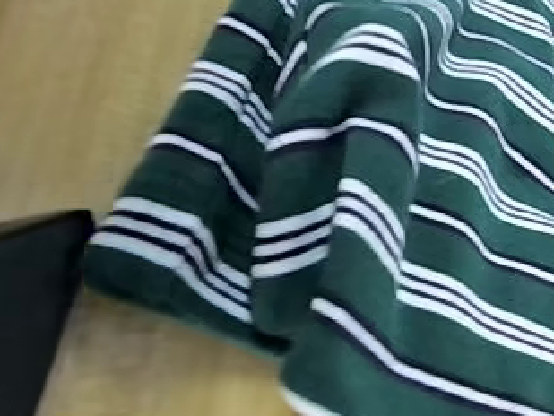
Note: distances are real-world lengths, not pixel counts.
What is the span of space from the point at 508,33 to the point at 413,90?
0.287 feet

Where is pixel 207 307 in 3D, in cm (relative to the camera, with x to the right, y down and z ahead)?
(-1.4, 2.0, 11.1)

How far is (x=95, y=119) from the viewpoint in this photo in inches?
4.66

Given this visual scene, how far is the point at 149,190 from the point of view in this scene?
0.360 feet

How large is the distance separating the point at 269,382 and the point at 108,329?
3.6 centimetres

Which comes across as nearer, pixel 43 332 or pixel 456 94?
pixel 43 332

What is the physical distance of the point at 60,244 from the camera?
0.265 ft

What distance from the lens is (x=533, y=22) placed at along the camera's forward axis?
18.7cm

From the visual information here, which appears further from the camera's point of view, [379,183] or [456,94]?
[456,94]

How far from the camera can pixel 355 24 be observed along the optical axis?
11.2cm

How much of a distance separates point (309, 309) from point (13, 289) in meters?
0.054

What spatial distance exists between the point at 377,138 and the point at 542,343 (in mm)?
70

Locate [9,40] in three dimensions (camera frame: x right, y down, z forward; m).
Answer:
(-0.056, -0.036, 0.116)

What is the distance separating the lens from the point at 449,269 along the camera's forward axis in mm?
130

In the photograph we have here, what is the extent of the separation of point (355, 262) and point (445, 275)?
0.037m

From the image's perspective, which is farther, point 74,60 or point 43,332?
point 74,60

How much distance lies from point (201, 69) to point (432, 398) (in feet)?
0.289

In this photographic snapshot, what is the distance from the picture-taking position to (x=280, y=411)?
0.118 metres

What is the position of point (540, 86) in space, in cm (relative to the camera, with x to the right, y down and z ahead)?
(8.5, -3.9, 17.2)

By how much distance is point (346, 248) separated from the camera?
10.4cm

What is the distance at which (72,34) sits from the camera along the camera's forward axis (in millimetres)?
123
